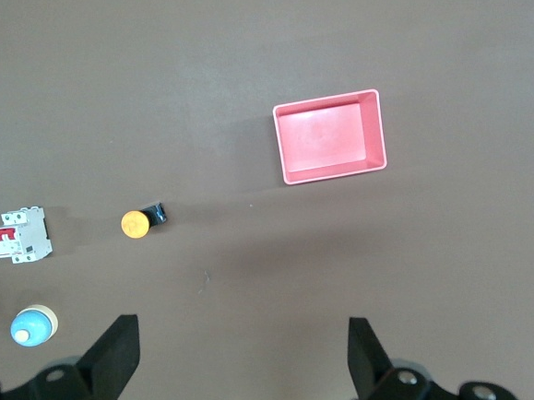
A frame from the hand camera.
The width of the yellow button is 1.5 in.
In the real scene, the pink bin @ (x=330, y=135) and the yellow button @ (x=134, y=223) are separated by 12.4 in, point to point.
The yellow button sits 19.3 in from the camera.
